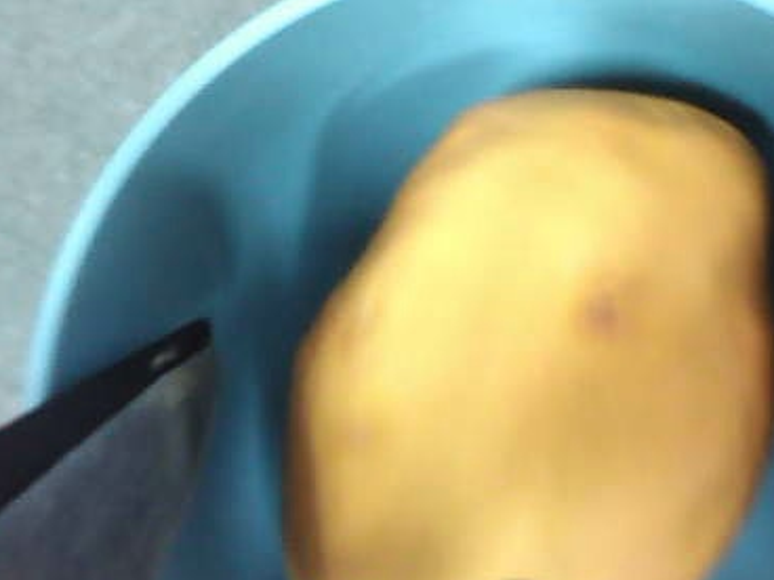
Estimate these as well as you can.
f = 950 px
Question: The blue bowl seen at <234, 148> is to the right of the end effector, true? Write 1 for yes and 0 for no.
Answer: 0

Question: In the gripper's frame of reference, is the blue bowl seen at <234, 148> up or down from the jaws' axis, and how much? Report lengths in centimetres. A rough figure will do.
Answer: 3 up

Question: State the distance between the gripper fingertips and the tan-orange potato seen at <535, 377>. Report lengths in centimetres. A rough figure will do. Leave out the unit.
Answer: 3

